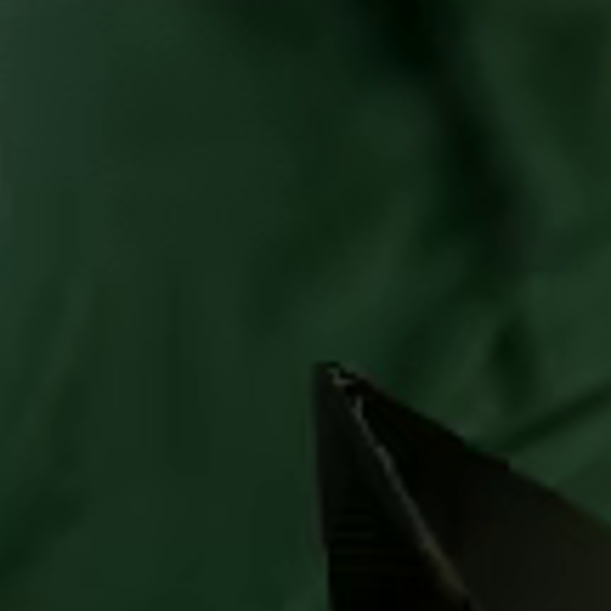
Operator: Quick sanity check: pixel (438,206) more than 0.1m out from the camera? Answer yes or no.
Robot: yes
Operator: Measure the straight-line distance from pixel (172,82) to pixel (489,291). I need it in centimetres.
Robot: Best guess: 10.2cm.
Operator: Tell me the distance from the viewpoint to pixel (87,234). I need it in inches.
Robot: About 11.6in from the camera.
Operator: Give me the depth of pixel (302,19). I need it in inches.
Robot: Roughly 11.9in from the viewpoint.
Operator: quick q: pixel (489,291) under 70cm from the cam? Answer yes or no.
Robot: yes
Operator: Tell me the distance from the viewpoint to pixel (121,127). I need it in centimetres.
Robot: Pixel (121,127) sits about 29.0cm away.
